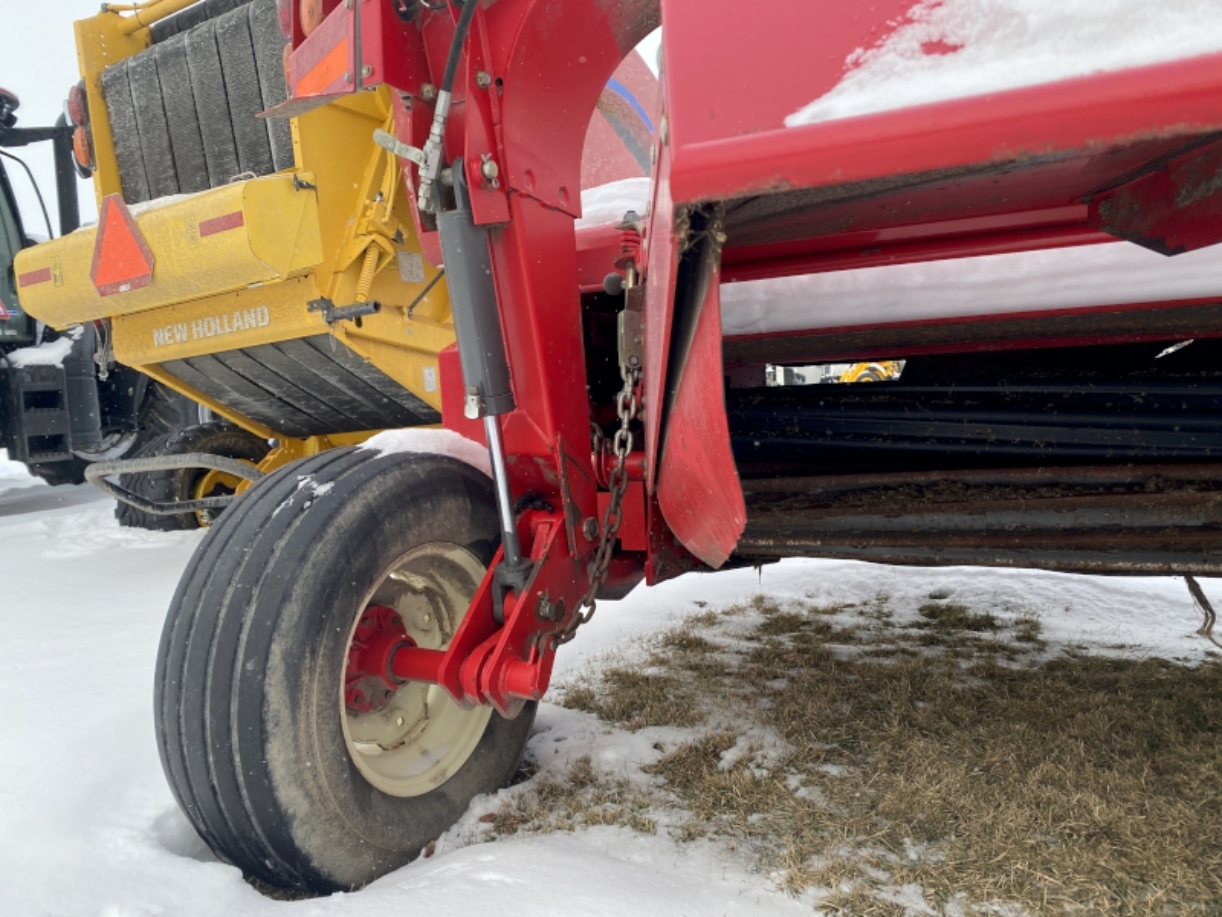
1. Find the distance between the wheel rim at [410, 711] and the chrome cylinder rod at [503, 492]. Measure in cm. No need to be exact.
40 cm
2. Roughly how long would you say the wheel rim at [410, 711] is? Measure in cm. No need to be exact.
39 cm
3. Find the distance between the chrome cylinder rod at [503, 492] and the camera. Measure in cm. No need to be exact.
155 cm
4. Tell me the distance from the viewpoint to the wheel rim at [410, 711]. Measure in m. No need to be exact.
1.65 m
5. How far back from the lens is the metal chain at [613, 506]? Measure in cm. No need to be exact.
164 cm
